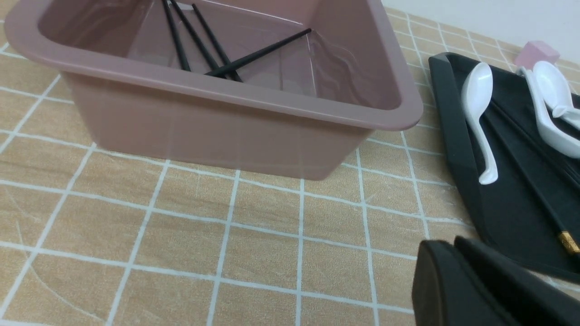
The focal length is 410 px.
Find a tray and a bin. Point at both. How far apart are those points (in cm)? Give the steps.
Tray: at (453, 136), depth ~ 34.3 cm
Bin: at (226, 95), depth ~ 20.3 cm
Gap in the image plane ~ 16.7 cm
Depth gap = 34.3 - 20.3 = 14.0 cm
Straight-line distance = sqrt(gap in the image plane**2 + depth gap**2) = sqrt(16.7**2 + 14.0**2) = 21.8 cm
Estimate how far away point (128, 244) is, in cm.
22.9
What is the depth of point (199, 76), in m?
0.205
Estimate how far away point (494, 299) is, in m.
0.090
